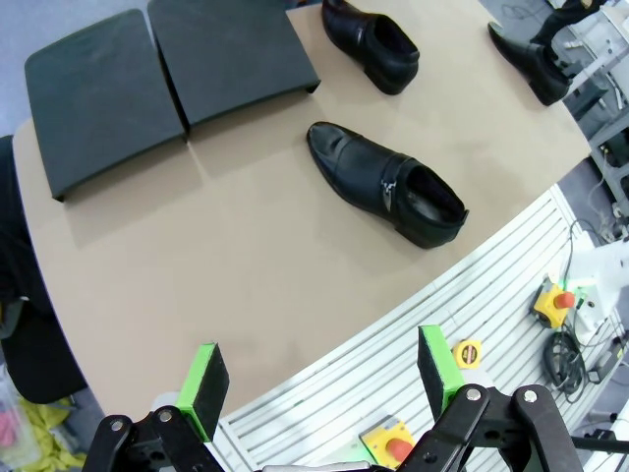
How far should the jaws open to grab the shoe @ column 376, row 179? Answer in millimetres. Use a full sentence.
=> The shoe @ column 376, row 179 has a width of 97 mm.
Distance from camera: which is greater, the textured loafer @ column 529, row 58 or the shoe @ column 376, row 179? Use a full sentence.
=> Of the textured loafer @ column 529, row 58 and the shoe @ column 376, row 179, the camera is farther from the textured loafer.
